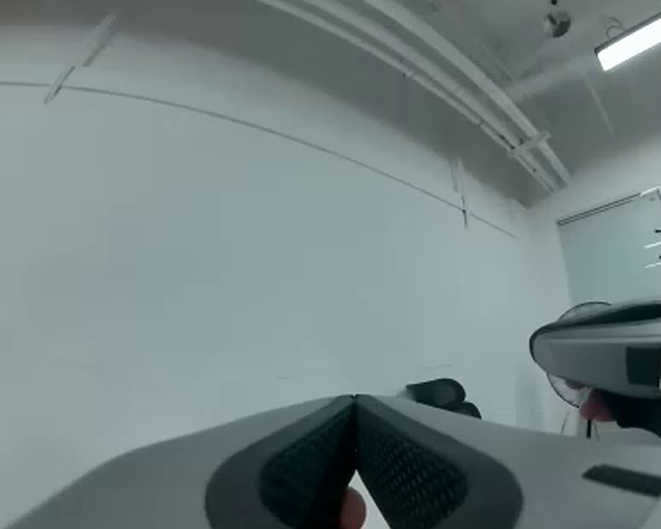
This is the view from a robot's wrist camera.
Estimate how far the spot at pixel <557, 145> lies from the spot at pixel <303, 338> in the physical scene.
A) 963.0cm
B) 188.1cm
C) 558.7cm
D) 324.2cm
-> D
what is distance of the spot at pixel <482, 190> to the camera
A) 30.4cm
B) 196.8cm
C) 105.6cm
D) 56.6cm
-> B
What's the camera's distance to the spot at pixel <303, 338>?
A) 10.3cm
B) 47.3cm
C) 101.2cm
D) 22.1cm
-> C
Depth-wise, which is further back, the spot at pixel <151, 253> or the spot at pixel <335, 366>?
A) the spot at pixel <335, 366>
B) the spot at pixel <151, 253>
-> A
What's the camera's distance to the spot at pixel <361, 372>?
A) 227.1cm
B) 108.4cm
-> B
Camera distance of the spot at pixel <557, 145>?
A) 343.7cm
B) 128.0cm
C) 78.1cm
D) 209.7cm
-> D
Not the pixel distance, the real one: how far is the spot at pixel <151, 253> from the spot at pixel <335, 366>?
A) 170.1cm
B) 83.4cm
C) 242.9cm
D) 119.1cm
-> B
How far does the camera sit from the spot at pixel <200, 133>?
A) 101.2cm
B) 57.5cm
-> A
